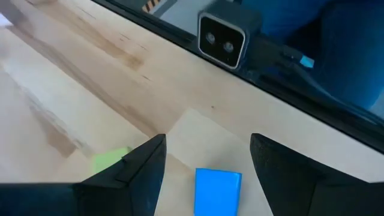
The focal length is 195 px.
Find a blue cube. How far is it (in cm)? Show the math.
Pixel: (218, 191)
Endpoints: (194, 191), (239, 193)
Size in pixels = √((239 - 194)² + (193 - 191)²) = 45 px
Real size ≈ 2.9 cm
Distance = focal length × real size / size in pixels = 195 × 2.9 / 45 = 12.6 cm
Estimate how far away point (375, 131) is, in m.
0.154
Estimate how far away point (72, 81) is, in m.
0.200
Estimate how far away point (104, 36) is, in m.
0.226
